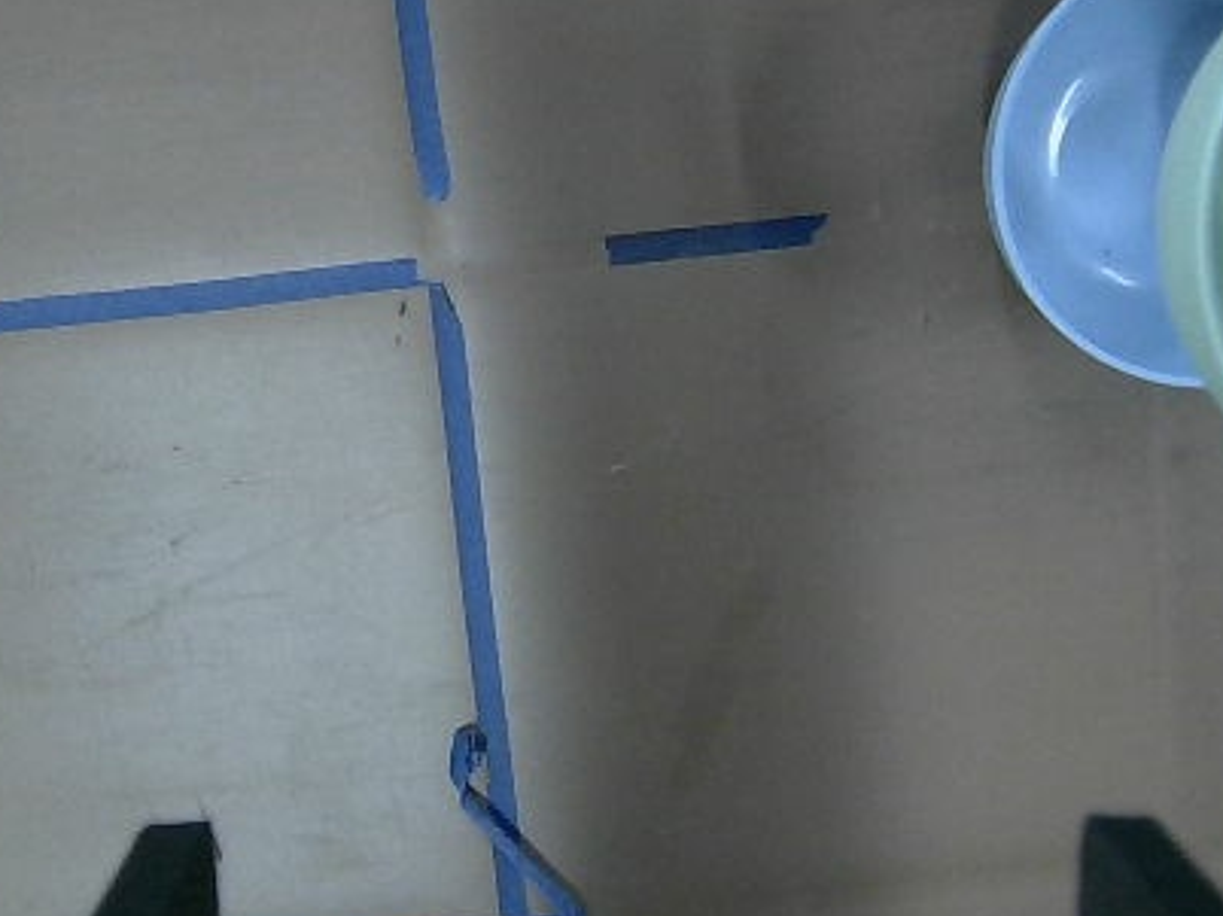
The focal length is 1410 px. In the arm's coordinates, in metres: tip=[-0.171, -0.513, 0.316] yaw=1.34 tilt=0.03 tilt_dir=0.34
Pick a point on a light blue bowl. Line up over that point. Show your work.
Light blue bowl: pixel (1090, 95)
Spot straight below the gripper: (569, 376)
Gap right in the picture ≈ 0.169 m
Gap up in the picture ≈ 0.092 m
Picture right, in the arm's axes = (cos(yaw), sin(yaw)) = (cos(1.34), sin(1.34)) = (0.229, 0.973)
Picture up, in the arm's axes = (-sin(yaw), cos(yaw)) = (-0.973, 0.229)
Move = gap right × picture right + gap up × picture up = 0.169 × (0.229, 0.973) + 0.092 × (-0.973, 0.229) = (-0.051, 0.186) m
New position = tip + move = (-0.171, -0.513) + (-0.051, 0.186) = (-0.222, -0.327) m
Length of the move = √((-0.051)² + 0.186²) = 0.193 m
Already lined up (within 0.02 m)? 0.193 ≥ 0.02, so no
